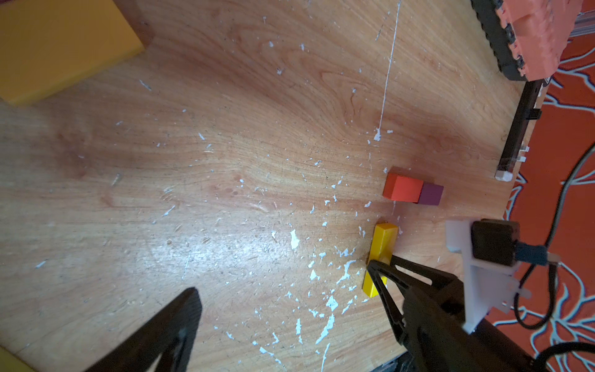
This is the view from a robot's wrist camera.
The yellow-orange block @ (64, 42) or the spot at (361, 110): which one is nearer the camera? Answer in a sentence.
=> For the yellow-orange block @ (64, 42) versus the spot at (361, 110), closer to the camera is the yellow-orange block @ (64, 42).
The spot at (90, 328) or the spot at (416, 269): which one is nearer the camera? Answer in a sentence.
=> For the spot at (90, 328) versus the spot at (416, 269), closer to the camera is the spot at (90, 328).
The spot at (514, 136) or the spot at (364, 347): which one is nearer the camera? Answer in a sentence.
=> For the spot at (514, 136) versus the spot at (364, 347), closer to the camera is the spot at (364, 347).
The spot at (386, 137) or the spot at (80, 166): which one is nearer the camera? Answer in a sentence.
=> For the spot at (386, 137) versus the spot at (80, 166), closer to the camera is the spot at (80, 166).
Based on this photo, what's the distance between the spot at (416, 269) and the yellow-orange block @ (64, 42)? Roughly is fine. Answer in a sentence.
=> The spot at (416, 269) and the yellow-orange block @ (64, 42) are 338 mm apart.
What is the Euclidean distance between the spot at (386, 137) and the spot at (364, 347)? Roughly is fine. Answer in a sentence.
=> The distance of the spot at (386, 137) from the spot at (364, 347) is about 299 mm.
